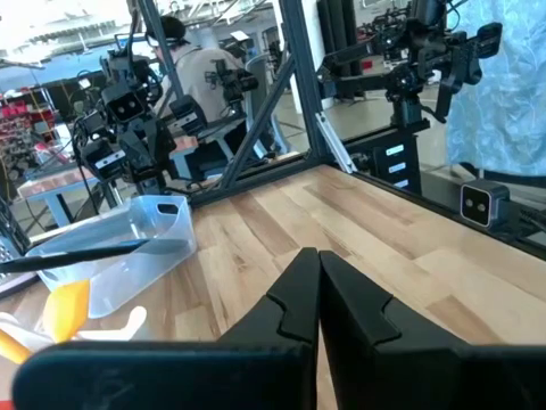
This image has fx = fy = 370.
camera-to-pixel (440, 276) distance ... 0.347 m
the broad flat black bar near (160, 376) depth estimate ... 0.036 m
viewer distance to pixel (176, 256) ... 0.508 m
the broad flat black bar near (160, 376) / pixel (532, 54) distance ... 2.255 m
depth gap pixel (538, 163) vs pixel (532, 54) ... 0.264 m
